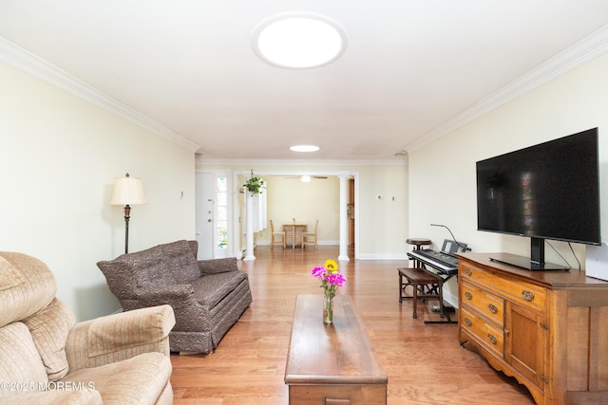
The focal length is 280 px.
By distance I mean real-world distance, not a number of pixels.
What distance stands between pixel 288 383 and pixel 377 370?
45 cm

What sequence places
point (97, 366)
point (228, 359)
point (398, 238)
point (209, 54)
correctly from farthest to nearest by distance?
point (398, 238) → point (228, 359) → point (209, 54) → point (97, 366)

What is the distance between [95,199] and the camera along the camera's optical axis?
8.83ft

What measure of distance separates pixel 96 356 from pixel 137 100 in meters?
2.31

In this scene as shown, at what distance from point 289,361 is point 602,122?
2473mm

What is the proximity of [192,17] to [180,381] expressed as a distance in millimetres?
2420

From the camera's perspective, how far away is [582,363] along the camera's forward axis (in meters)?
1.58

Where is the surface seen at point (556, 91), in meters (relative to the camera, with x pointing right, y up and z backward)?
(1.95, 0.86, -2.14)

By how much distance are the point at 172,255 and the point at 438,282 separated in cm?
293

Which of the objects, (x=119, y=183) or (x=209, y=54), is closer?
(x=209, y=54)

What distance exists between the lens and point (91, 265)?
2650 millimetres

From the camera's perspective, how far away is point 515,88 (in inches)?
95.5

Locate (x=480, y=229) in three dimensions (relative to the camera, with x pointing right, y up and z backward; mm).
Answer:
(1680, -254, -2645)

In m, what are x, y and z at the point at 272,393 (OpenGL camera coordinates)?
(-0.22, -1.31, -1.91)

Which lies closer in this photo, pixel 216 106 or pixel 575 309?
pixel 575 309

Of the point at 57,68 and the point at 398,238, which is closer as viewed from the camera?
the point at 57,68

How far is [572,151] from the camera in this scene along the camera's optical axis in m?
1.71

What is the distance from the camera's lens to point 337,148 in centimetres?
503

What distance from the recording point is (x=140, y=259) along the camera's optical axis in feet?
8.21

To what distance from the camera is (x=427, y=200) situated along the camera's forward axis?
4324 mm

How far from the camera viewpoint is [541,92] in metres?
2.27

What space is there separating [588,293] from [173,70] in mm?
3111

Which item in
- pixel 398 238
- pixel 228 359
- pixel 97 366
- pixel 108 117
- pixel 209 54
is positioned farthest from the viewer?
pixel 398 238
